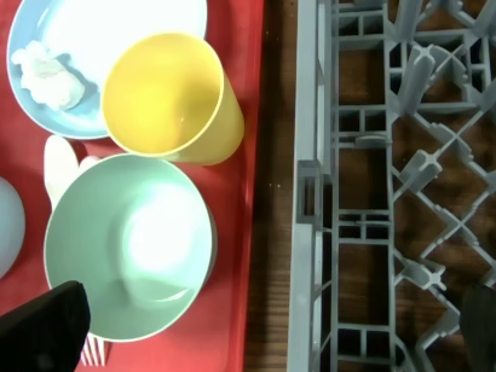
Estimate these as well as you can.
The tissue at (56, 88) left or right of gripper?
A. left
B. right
A.

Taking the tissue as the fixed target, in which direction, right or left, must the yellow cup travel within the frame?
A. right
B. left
B.

